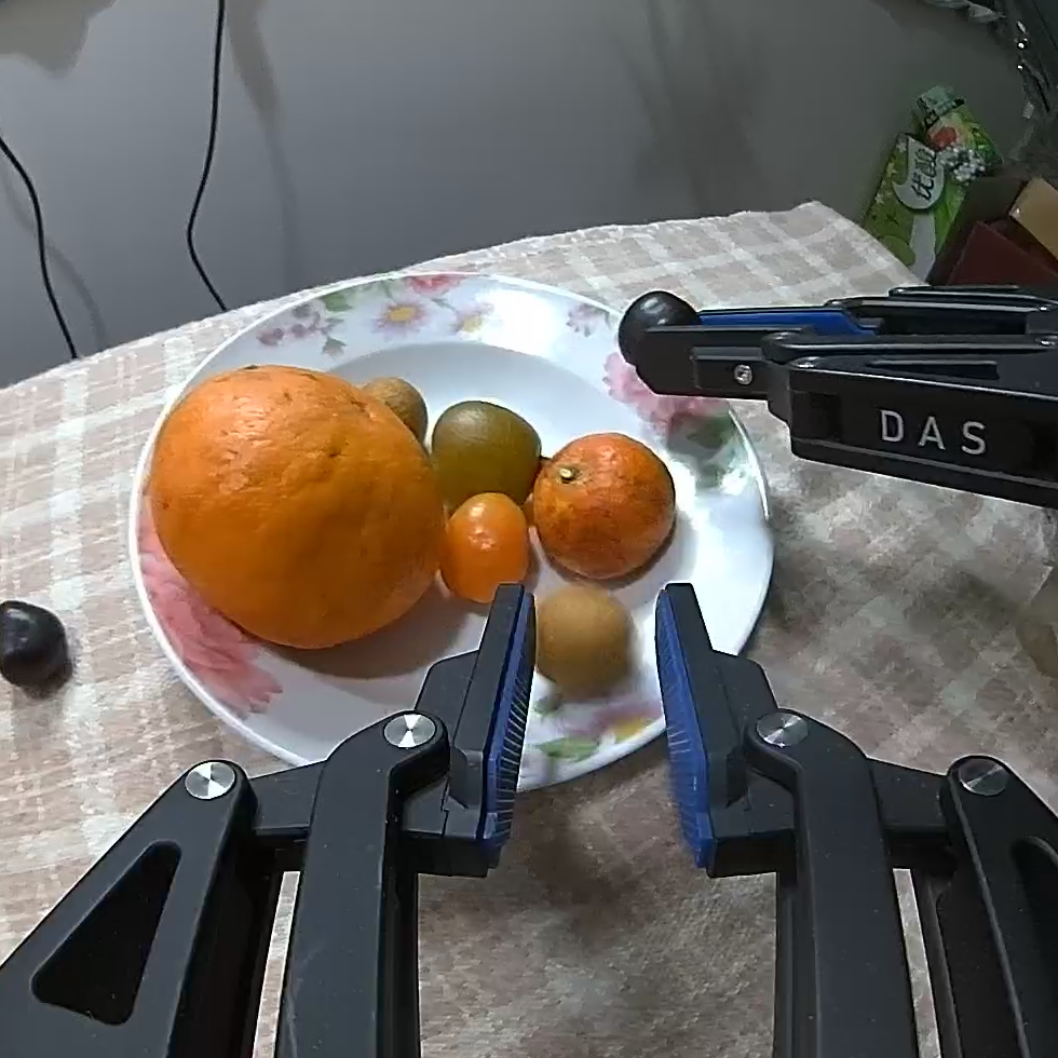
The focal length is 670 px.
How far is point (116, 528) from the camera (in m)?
0.17
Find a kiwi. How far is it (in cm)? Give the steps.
Pixel: (488, 451)
Opposite edges: (481, 400), (488, 492)
Size in the image = √((488 - 481)² + (492 - 400)²) = 92 px
Actual size ≈ 2.6 cm
Distance = focal length · actual size / size in the image = 670 · 2.6 / 92 = 18.9 cm
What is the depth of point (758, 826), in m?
0.07
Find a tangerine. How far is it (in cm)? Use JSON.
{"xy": [605, 503], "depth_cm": 16.9}
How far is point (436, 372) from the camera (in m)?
0.23
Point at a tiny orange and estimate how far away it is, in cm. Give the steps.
Pixel: (485, 544)
Opposite edges: (485, 493), (485, 605)
Size in the image = 605 - 493 = 112 px
Actual size ≈ 2.9 cm
Distance = focal length · actual size / size in the image = 670 · 2.9 / 112 = 17.3 cm
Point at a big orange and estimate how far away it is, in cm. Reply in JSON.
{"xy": [295, 503], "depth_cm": 11.7}
